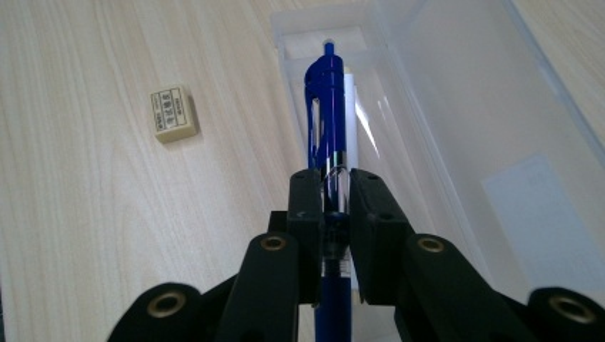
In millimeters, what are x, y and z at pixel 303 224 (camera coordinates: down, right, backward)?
(12, 0, -69)

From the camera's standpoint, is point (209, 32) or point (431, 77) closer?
point (431, 77)

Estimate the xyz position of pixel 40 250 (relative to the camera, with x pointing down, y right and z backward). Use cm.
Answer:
(4.3, -14.2, -16.7)

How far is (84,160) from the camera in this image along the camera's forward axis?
0.612 feet

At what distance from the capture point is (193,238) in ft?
0.57

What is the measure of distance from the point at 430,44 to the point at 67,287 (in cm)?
23.7

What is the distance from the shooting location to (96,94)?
8.01 inches

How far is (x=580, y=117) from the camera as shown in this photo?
11.0cm

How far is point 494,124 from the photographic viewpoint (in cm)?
14.3

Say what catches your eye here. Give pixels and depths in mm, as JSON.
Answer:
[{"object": "pen", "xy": [326, 121], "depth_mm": 97}]

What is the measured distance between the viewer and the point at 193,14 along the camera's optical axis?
0.762ft

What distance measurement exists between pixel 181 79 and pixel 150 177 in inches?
2.84

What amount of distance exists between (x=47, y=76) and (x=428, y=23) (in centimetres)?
24.5

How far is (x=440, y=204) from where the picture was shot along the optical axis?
188mm

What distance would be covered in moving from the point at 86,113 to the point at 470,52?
227 mm

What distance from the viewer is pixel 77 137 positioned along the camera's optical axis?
7.55 inches

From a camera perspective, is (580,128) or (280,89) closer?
(580,128)

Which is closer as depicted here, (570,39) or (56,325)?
(56,325)
